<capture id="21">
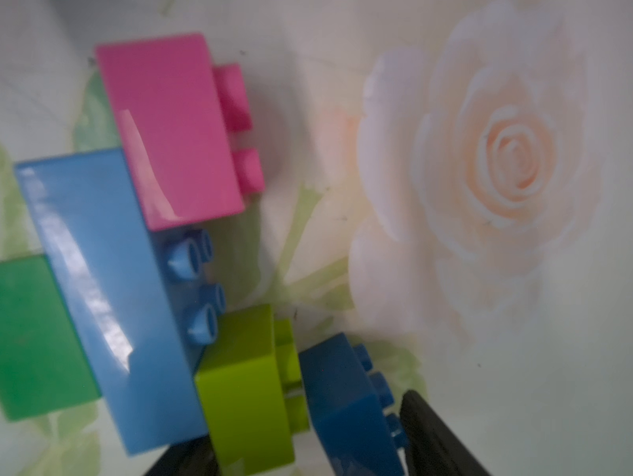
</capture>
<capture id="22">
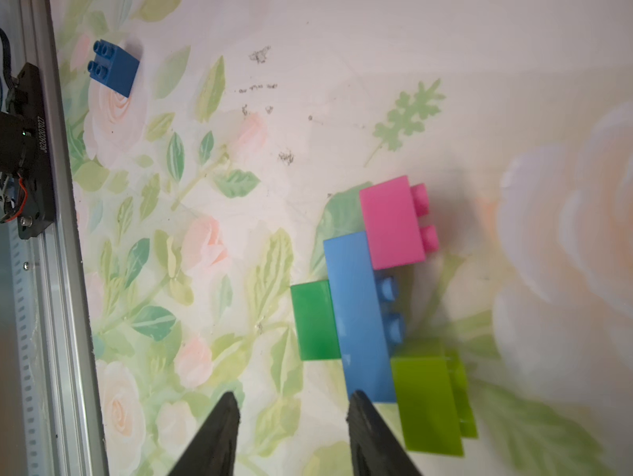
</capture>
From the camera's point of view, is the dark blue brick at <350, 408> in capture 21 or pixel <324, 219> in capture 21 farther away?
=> pixel <324, 219> in capture 21
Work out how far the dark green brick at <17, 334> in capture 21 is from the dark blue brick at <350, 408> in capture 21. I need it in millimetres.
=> approximately 83 millimetres
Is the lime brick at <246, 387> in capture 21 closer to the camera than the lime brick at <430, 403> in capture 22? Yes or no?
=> yes
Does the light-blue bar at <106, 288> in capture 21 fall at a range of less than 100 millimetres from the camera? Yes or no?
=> yes
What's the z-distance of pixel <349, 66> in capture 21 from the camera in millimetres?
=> approximately 88 millimetres
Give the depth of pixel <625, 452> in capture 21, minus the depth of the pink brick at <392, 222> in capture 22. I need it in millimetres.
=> 32 millimetres
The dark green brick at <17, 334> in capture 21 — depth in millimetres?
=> approximately 62 millimetres
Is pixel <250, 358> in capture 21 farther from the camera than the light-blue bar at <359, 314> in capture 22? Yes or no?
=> no
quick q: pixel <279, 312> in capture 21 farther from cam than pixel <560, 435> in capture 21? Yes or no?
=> no
